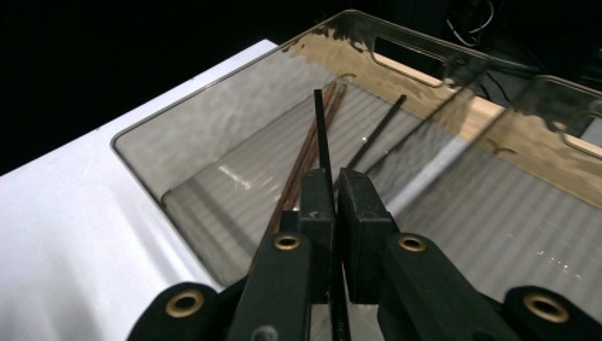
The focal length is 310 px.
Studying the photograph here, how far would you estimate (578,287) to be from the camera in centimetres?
19.9

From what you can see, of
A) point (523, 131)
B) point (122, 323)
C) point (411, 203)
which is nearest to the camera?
point (411, 203)

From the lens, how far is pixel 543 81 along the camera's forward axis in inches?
8.78

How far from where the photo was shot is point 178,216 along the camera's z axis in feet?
0.865

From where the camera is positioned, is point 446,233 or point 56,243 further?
point 56,243

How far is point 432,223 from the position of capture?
23.6cm

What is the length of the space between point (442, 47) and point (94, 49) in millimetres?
481

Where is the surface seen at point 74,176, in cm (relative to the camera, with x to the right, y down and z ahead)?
(-22.5, 0.6, 30.5)

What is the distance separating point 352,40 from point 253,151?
16.2 cm

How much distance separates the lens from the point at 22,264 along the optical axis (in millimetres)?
248

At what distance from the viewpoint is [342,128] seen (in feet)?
1.019

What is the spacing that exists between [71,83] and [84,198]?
0.873 feet

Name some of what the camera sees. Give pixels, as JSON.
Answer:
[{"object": "chopstick", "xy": [321, 128]}]

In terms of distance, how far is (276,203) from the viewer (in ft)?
0.859

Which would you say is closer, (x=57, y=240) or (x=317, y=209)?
(x=317, y=209)

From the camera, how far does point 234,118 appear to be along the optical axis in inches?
11.46

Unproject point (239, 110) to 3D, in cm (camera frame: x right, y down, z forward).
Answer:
(-5.8, -5.7, 29.0)

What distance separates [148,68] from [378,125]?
0.442m
